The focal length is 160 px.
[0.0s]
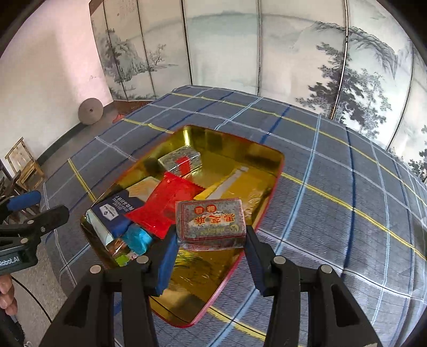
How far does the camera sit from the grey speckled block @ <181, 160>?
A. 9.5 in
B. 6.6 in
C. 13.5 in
A
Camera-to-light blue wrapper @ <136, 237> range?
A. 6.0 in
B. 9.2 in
A
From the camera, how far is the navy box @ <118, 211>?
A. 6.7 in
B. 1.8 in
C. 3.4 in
A
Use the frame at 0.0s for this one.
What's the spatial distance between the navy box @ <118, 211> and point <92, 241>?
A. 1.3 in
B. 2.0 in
B
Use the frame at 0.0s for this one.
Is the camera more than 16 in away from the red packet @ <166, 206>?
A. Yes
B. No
B
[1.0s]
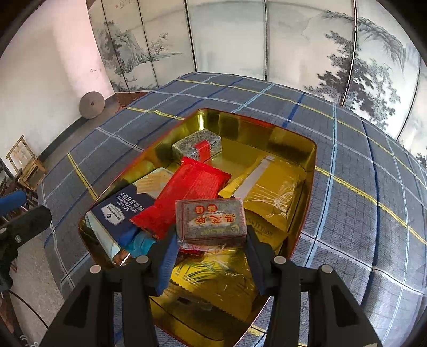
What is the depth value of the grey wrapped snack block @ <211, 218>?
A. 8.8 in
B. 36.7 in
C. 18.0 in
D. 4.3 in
D
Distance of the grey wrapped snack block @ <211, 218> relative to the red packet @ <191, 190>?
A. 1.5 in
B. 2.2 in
B
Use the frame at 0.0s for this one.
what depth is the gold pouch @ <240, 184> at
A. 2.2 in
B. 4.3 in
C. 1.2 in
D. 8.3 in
D
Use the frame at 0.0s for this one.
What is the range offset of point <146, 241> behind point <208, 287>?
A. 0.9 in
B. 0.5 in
A
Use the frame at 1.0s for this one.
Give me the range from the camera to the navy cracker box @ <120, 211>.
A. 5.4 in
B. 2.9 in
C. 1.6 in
A
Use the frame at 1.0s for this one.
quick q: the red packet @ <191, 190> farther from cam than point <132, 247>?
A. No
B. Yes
B
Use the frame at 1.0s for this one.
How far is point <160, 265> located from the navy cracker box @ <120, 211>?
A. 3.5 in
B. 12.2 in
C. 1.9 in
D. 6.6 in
A
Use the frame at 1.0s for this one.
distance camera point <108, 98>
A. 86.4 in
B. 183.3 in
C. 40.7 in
A
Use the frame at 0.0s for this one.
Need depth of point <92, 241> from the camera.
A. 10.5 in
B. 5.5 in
B
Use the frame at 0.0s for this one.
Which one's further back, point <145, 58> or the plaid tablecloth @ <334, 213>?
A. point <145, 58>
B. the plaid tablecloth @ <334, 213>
A
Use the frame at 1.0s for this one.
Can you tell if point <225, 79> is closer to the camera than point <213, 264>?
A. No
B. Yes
A
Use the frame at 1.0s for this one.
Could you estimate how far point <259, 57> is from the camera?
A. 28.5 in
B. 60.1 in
A
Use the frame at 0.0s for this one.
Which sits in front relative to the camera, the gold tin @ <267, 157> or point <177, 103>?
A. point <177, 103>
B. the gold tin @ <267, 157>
B
